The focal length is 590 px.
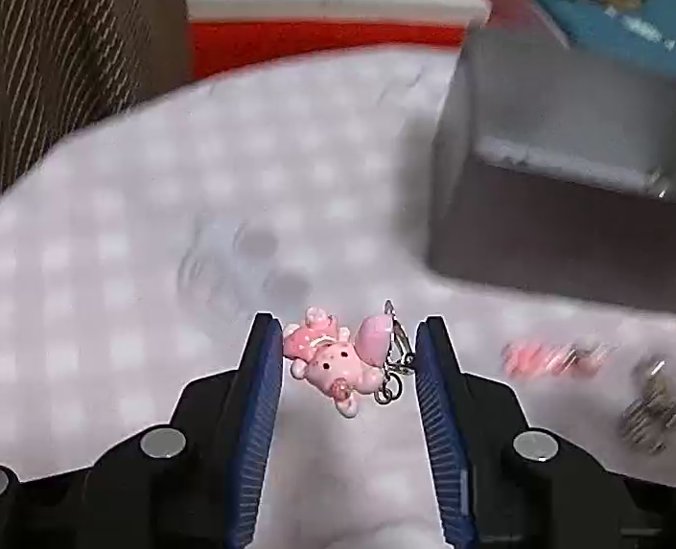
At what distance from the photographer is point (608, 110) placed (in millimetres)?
261

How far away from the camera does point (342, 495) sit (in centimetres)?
18.0

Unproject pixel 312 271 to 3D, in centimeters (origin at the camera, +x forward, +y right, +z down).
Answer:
(23.3, -1.0, -0.1)

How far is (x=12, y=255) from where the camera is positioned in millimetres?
216

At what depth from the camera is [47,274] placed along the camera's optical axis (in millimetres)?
213

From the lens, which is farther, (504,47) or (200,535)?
(504,47)

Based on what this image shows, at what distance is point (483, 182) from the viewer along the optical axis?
193mm

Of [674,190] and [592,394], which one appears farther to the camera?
[674,190]

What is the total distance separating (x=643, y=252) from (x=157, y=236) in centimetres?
19.4

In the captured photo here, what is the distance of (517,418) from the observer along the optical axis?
0.091 meters

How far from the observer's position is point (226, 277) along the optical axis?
22.6 cm

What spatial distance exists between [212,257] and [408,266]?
0.260 feet

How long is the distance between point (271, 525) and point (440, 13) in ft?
3.568

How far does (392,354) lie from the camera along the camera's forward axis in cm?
13.9

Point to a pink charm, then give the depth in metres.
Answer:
(334,360), 0.134 metres

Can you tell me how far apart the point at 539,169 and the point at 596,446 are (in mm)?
104

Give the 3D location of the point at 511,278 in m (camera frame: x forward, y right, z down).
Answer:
(0.230, 0.069, 0.003)

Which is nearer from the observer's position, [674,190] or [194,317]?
[194,317]
